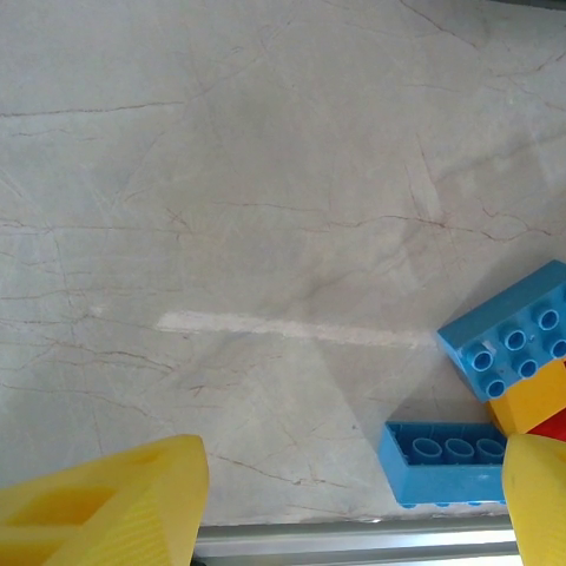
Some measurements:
<question>After a pan to centre the blue lego at (527, 327) that stops halfway, on which side of centre does the blue lego at (527, 327) remain, right or left?</question>
<answer>Right</answer>
<question>Suppose a sheet of paper hides the photo's left half. Would most of the blue lego at (527, 327) be hidden?</question>
<answer>No</answer>
